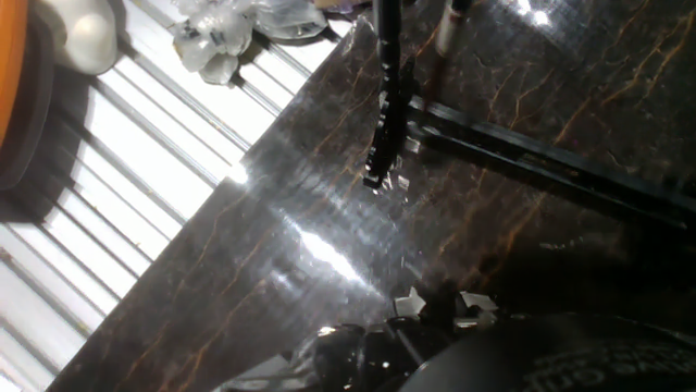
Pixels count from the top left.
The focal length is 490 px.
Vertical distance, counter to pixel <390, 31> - 22 cm.
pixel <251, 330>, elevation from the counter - 0 cm.
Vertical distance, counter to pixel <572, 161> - 12 cm.
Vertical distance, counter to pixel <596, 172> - 12 cm.
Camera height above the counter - 45 cm.
